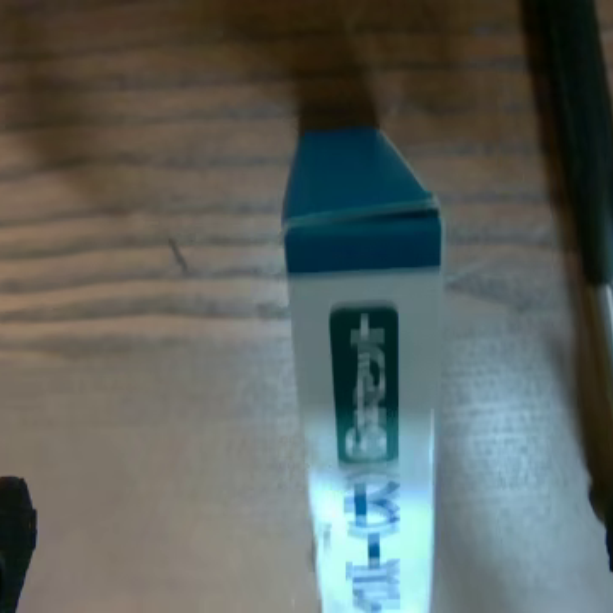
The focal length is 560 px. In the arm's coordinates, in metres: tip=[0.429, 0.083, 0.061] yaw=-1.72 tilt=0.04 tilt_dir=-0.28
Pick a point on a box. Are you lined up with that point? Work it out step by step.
Box: pixel (360, 211)
Spot straight below the gripper: (330, 503)
Offset right in the picture ≈ 0.003 m
Offset up in the picture ≈ 0.052 m
Picture right, in the arm's axes = (cos(yaw), sin(yaw)) = (cos(-1.72), sin(-1.72)) = (-0.149, -0.989)
Picture up, in the arm's axes = (-sin(yaw), cos(yaw)) = (0.989, -0.149)
Move = offset right × picture right + offset up × picture up = 0.003 × (-0.149, -0.989) + 0.052 × (0.989, -0.149) = (0.051, -0.011) m
New position = tip + move = (0.429, 0.083) + (0.051, -0.011) = (0.480, 0.072) m
Length of the move = √(0.051² + (-0.011)²) = 0.052 m
Lined up (within 0.02 m)? 0.052 ≥ 0.02, so no
